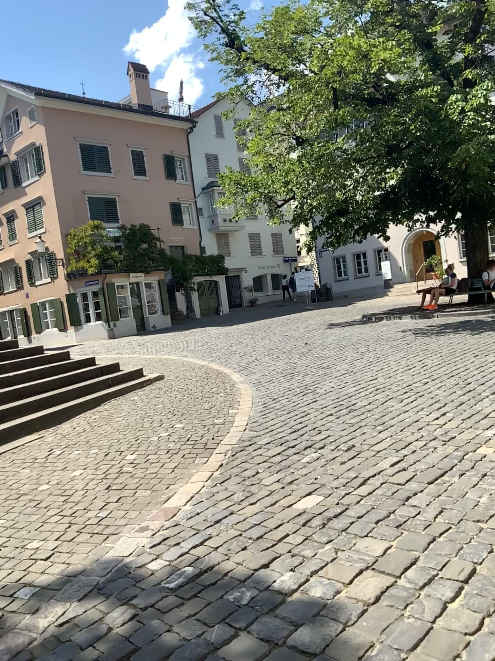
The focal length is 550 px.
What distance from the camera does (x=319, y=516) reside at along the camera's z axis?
10.2ft

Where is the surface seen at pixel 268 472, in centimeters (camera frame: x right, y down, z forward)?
(14, 103, 394)

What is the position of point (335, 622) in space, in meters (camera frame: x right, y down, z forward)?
(0.34, 1.14, 2.14)

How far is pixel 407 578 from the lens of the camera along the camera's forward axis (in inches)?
93.0

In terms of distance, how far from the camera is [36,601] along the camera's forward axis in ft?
8.59

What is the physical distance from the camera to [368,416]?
4.99 meters

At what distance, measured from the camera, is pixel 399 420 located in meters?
4.71

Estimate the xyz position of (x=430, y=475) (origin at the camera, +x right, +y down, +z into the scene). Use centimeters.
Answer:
(115, 92, 347)

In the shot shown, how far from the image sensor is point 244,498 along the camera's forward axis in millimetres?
3531

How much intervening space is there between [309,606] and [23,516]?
219 cm

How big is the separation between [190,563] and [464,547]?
1325 mm

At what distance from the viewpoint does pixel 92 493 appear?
394 cm

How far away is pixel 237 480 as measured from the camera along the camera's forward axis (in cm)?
389

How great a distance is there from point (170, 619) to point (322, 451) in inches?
83.1

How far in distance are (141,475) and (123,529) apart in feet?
2.91

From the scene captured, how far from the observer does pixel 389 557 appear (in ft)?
8.38
